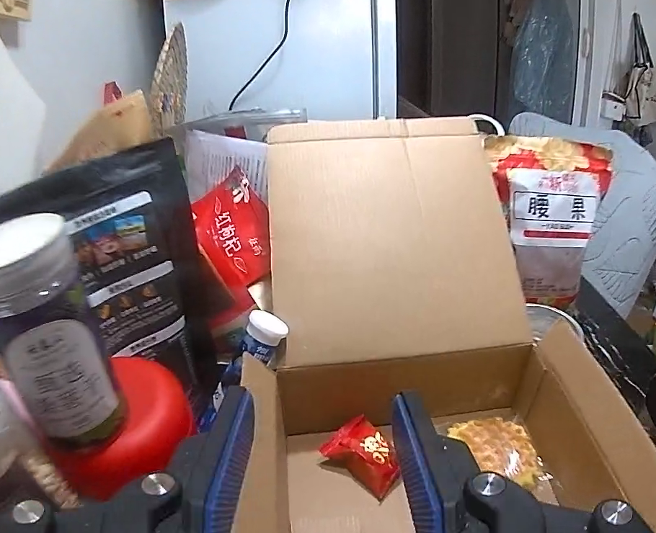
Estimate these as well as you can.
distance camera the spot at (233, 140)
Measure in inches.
19.9

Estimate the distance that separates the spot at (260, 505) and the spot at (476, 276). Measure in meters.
0.271

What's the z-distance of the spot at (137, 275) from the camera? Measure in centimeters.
30.0

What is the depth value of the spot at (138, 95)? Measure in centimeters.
28.5

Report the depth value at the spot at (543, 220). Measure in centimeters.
45.7

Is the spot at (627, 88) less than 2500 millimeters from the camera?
yes

